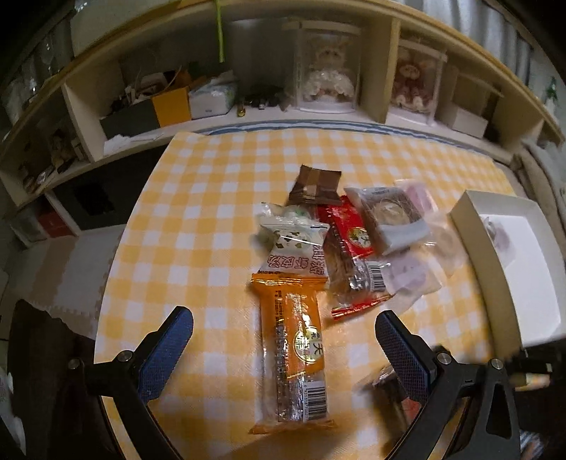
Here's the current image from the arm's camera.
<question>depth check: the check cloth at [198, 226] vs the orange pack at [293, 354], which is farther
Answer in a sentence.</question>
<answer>Of the check cloth at [198, 226] and the orange pack at [293, 354], the more remote from the camera is the check cloth.</answer>
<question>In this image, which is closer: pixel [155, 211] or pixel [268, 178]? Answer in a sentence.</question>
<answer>Between pixel [155, 211] and pixel [268, 178], the lens is nearest to pixel [155, 211].</answer>
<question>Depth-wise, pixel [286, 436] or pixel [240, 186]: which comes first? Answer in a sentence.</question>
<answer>Between pixel [286, 436] and pixel [240, 186], the one that comes first in depth is pixel [286, 436].</answer>
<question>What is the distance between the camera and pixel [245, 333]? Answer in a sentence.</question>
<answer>The camera is separated from pixel [245, 333] by 7.2 inches.</answer>
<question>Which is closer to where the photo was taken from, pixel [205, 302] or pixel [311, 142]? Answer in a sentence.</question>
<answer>For pixel [205, 302] versus pixel [311, 142], closer to the camera is pixel [205, 302].</answer>
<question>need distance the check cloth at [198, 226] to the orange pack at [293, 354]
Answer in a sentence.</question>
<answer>The Euclidean distance from the check cloth at [198, 226] to the orange pack at [293, 354] measures 6.6 inches.</answer>
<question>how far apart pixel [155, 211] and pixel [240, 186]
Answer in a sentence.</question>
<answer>Measured in 3D, the distance from pixel [155, 211] to pixel [240, 186] is 4.4 inches.</answer>
